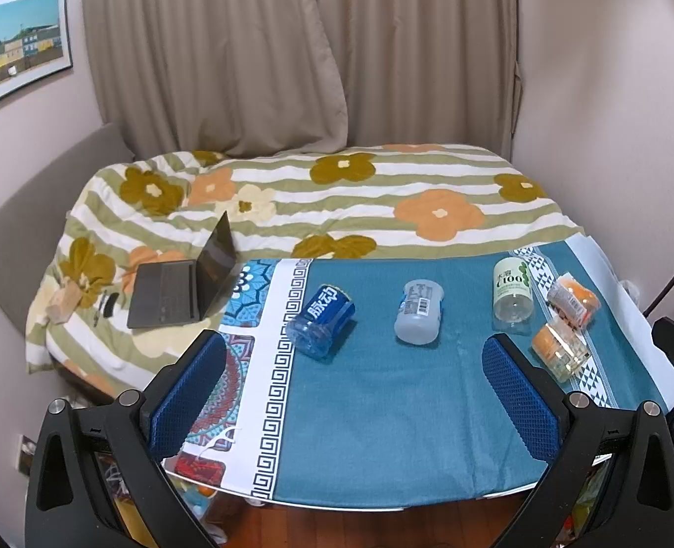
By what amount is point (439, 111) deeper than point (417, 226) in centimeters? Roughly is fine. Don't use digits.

Forty-four centimetres

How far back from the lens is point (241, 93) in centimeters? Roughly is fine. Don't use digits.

One hundred twenty-two centimetres

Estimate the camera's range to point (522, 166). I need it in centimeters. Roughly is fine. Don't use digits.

One hundred twenty-eight centimetres

